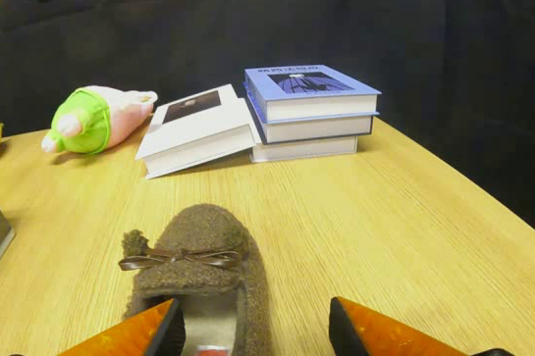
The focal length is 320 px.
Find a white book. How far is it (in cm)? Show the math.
Position in the image: (202, 128)
Endpoints: (139, 147), (250, 113)
Size in pixels = √((250 - 139)² + (147 - 113)²) = 116 px
True size ≈ 16.8 cm
Distance = focal length · true size / size in pixels = 320 · 16.8 / 116 = 46.3 cm
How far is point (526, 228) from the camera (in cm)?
24.2
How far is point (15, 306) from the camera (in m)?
0.203
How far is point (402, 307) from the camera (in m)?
0.196
